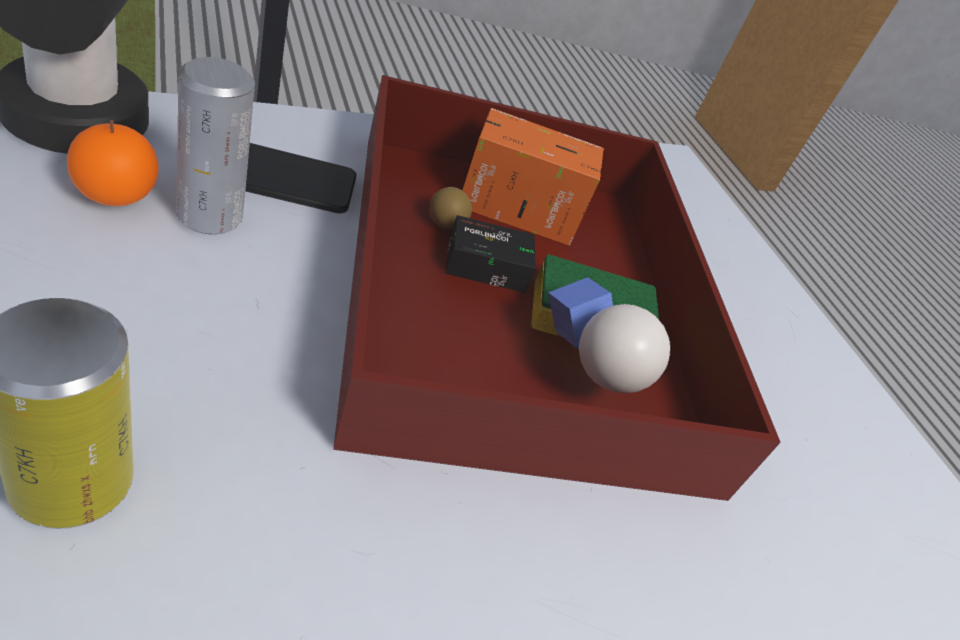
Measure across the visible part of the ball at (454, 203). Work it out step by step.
Real size ≈ 3.8 cm
Endpoints: (432, 218), (466, 196)
Size in the image = √((466 − 432)² + (218 − 196)²) = 40 px
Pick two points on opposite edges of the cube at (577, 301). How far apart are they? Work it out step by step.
Real size ≈ 5.0 cm
Endpoints: (555, 330), (594, 282)
Size in the image = √((594 − 555)² + (330 − 282)²) = 62 px
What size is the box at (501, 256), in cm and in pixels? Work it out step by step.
Real size ≈ 7.8 cm
Endpoints: (448, 243), (535, 265)
Size in the image = √((535 − 448)² + (265 − 243)²) = 90 px
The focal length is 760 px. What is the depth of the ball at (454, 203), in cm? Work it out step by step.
Distance from the camera = focal length × real size / size in the image = 760 × 3.8 / 40 = 72.2 cm
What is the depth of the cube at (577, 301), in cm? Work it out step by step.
Distance from the camera = focal length × real size / size in the image = 760 × 5.0 / 62 = 61.3 cm
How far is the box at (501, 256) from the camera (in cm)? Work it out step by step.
Distance from the camera = focal length × real size / size in the image = 760 × 7.8 / 90 = 65.9 cm
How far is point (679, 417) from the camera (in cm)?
62.7
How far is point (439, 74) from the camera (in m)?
2.725
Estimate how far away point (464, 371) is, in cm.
59.6
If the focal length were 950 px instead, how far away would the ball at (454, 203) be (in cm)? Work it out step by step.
Distance from the camera = focal length × real size / size in the image = 950 × 3.8 / 40 = 90.2 cm
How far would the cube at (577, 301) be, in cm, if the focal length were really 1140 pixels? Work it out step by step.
Distance from the camera = focal length × real size / size in the image = 1140 × 5.0 / 62 = 91.9 cm
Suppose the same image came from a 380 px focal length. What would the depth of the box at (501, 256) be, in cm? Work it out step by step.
Distance from the camera = focal length × real size / size in the image = 380 × 7.8 / 90 = 32.9 cm
